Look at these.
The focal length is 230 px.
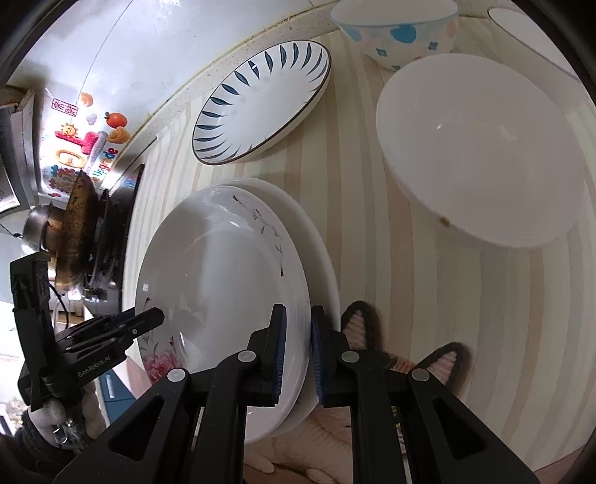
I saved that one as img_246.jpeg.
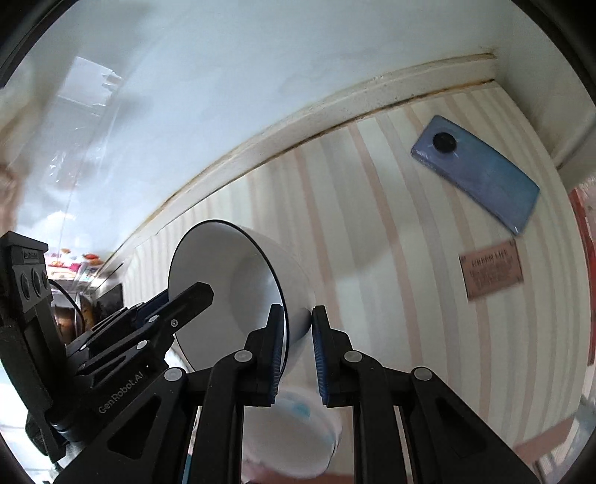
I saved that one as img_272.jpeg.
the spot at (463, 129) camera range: 170 mm
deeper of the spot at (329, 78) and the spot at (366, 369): the spot at (329, 78)
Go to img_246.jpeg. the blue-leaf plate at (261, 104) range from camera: 218 mm
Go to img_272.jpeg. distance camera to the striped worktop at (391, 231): 210 mm
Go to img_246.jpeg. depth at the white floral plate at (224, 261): 179 mm
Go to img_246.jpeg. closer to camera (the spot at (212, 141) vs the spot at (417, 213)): the spot at (417, 213)
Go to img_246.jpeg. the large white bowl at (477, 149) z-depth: 107 mm
